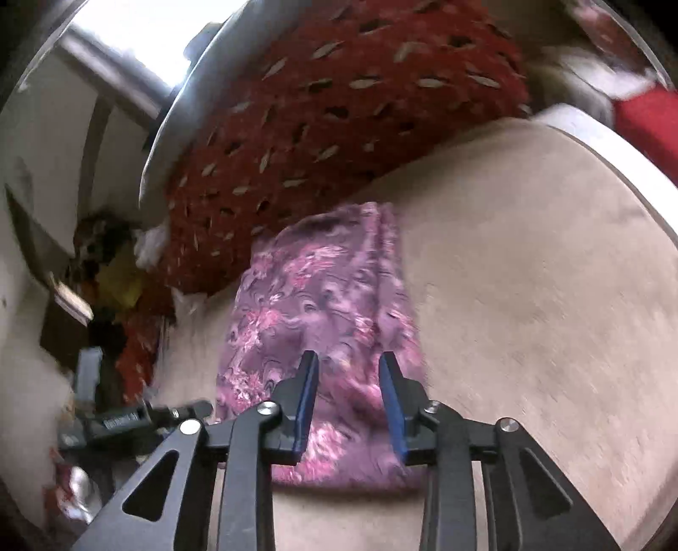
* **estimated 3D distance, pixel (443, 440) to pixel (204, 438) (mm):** 71
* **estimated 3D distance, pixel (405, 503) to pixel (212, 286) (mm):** 708
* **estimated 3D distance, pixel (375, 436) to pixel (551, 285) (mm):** 146
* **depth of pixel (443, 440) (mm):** 60
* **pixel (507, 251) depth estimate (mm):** 159
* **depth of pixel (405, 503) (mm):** 111
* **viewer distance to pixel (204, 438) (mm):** 62
